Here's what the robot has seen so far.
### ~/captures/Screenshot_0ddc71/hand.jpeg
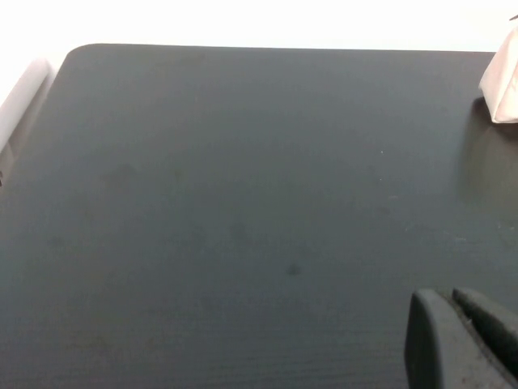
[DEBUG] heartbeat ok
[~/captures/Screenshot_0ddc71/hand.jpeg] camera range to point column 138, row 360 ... 27 cm.
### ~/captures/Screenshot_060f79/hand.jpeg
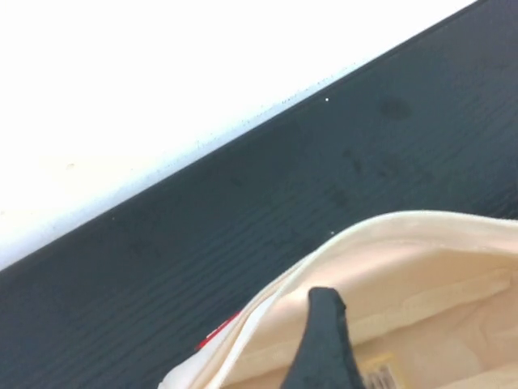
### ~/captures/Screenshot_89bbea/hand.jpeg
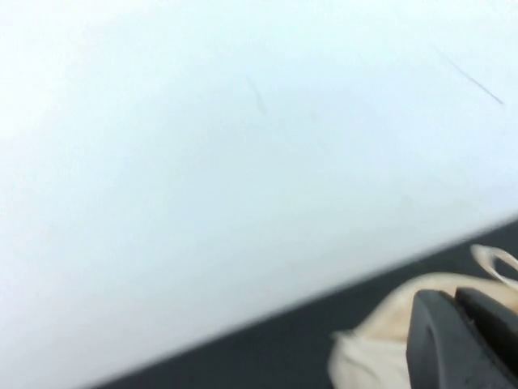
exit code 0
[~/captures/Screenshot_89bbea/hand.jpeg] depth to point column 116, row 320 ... 53 cm.
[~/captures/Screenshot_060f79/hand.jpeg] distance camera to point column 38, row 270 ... 30 cm.
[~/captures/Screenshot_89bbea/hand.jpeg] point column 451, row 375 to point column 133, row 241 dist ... 43 cm.
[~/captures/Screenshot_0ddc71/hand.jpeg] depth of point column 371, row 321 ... 29 cm.
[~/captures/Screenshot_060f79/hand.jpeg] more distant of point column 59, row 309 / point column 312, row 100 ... Point column 312, row 100.
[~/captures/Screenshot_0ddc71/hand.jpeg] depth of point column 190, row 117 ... 45 cm.
